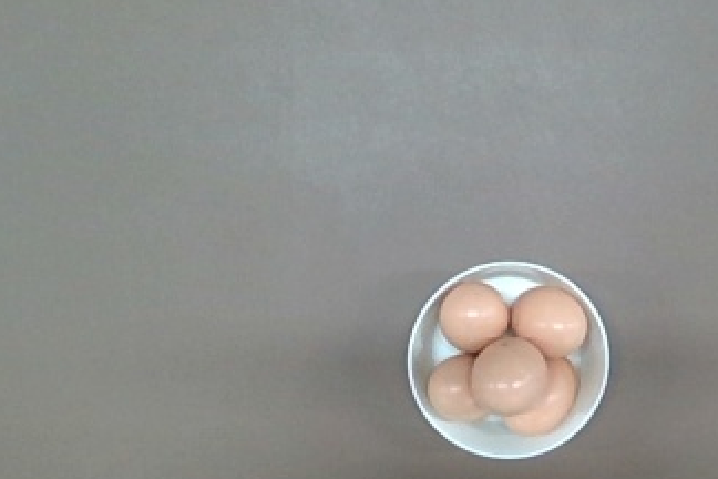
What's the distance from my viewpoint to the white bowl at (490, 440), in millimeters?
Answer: 528
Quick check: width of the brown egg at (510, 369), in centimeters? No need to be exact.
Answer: 4
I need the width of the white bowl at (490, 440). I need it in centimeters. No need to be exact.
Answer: 12
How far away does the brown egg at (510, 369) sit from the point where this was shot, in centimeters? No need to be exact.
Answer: 50
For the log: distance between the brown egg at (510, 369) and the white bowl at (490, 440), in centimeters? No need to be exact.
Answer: 6
